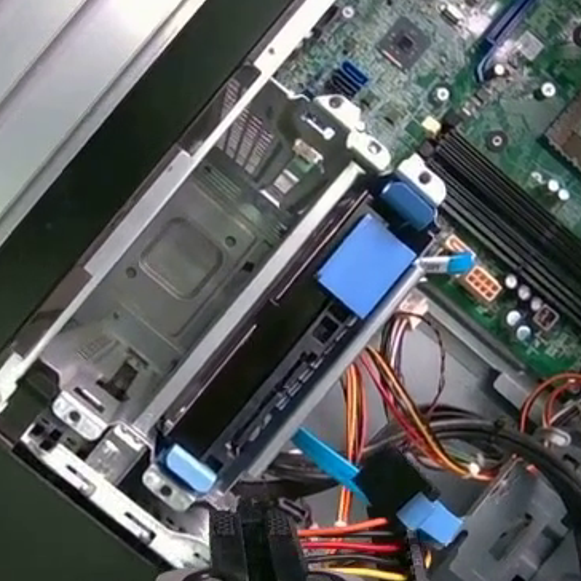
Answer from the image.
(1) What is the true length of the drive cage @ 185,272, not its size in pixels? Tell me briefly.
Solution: About 5.5in, I think.
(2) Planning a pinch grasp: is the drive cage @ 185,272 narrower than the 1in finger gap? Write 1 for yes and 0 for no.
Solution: 0
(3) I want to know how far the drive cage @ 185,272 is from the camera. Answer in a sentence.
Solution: I'd say 13.6in.
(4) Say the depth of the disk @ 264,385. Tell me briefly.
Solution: Maybe 7.8in.
